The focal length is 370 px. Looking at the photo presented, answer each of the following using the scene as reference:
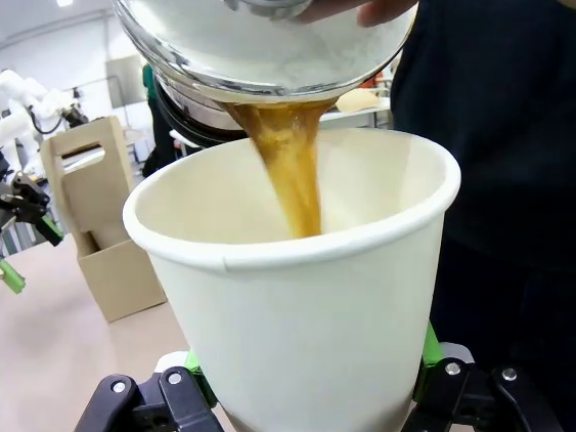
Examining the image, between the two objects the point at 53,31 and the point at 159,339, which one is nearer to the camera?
the point at 159,339

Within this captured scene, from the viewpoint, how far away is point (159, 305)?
1.424 ft

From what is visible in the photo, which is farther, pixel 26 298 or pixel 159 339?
pixel 26 298

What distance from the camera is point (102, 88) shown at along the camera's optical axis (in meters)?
5.43

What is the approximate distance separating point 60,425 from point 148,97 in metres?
4.65

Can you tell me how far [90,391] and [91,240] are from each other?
0.811 ft

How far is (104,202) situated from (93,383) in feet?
0.79

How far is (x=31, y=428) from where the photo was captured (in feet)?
0.82

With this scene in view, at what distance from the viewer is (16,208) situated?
0.36 metres

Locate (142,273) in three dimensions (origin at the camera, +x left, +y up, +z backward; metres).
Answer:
(0.171, -0.067, -0.414)

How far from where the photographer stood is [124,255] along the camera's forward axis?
1.297 feet

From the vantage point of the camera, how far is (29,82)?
5.811 feet

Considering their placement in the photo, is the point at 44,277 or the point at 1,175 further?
the point at 44,277

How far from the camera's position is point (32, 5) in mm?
3618

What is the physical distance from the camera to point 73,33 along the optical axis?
488.8cm

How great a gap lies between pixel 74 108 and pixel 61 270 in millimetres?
1680

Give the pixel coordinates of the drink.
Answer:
(291, 167)

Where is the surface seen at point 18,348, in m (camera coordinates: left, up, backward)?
(0.343, -0.165, -0.365)
